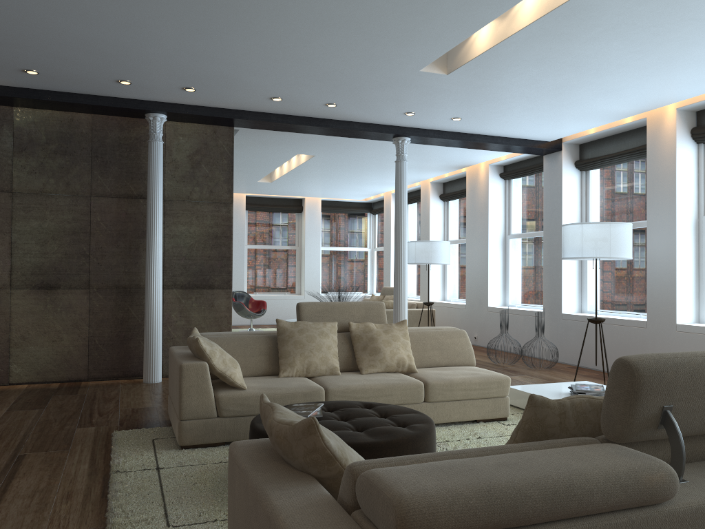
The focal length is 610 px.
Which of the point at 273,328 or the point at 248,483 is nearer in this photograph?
the point at 248,483

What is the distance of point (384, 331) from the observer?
5.05 meters

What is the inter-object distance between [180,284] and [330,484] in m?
5.52

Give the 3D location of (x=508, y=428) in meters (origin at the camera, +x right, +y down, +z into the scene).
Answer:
(1.17, 1.24, 4.60)

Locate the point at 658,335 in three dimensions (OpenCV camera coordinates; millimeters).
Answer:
(3400, 792, 6783)

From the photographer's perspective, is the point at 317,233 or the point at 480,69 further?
the point at 317,233

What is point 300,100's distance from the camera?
641cm

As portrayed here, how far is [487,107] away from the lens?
21.6 ft

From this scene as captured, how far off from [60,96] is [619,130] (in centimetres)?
643

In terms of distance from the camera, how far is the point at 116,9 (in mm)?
4222

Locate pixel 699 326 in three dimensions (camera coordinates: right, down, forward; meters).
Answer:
(3.58, 0.64, 6.30)

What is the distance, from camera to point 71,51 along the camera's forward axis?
5031mm

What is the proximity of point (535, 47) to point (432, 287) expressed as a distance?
7354mm

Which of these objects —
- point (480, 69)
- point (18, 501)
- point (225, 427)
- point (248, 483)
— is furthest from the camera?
point (480, 69)

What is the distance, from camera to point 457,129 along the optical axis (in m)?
7.59

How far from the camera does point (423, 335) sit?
5311 millimetres

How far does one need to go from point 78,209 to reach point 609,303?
652cm

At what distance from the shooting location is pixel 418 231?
13.2 meters

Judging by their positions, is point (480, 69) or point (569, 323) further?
point (569, 323)

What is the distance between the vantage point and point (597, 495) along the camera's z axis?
1.47 m

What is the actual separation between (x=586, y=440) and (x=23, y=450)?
12.1 feet

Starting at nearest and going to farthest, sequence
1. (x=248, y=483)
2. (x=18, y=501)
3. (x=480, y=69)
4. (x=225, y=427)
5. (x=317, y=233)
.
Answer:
(x=248, y=483), (x=18, y=501), (x=225, y=427), (x=480, y=69), (x=317, y=233)

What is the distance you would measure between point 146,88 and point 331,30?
238cm
